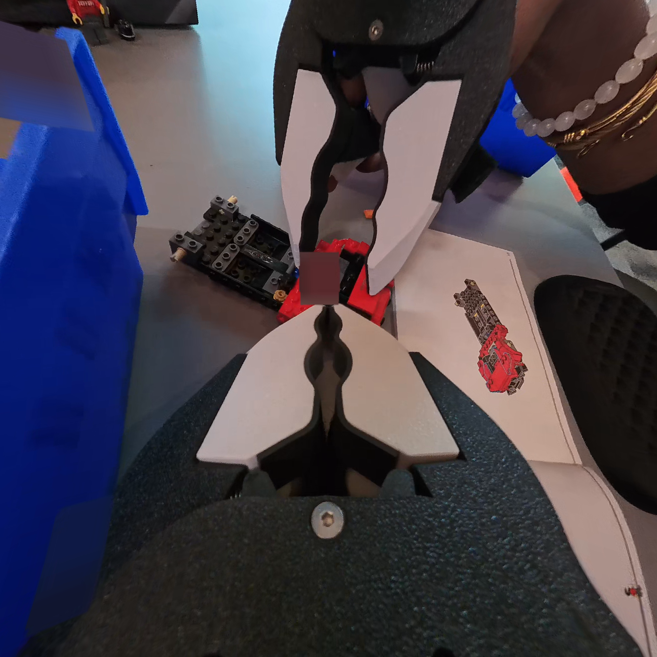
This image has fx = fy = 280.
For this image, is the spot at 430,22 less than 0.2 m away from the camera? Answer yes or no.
Yes.

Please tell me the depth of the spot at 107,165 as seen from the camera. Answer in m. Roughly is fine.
0.09 m.

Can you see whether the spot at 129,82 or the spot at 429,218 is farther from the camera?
The spot at 129,82.

